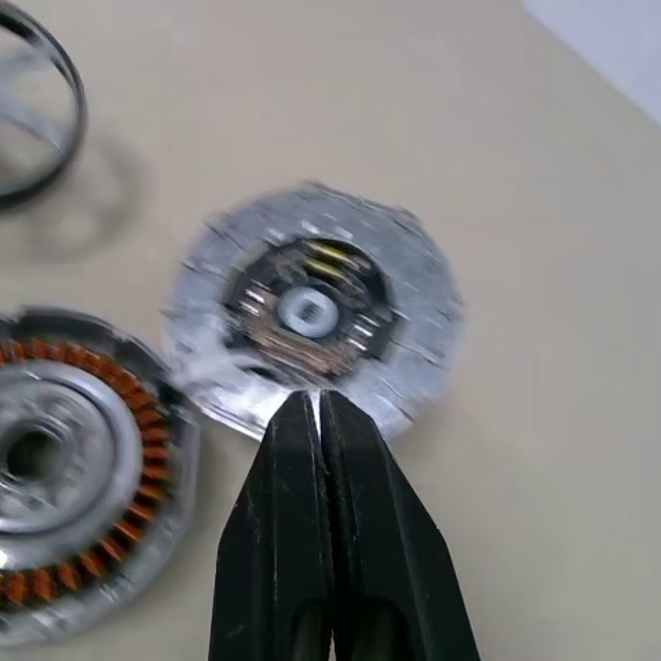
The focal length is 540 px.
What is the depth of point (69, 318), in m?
0.162
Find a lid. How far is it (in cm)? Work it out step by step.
Position in the image: (314, 310)
Edges: (166, 312), (461, 309)
Size in the image = √((461 - 166)² + (312 - 309)²) = 295 px
Real size ≈ 8.9 cm
Depth = focal length × real size / size in the image = 540 × 8.9 / 295 = 16.3 cm
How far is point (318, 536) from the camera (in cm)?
6.5
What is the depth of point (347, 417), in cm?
8.4
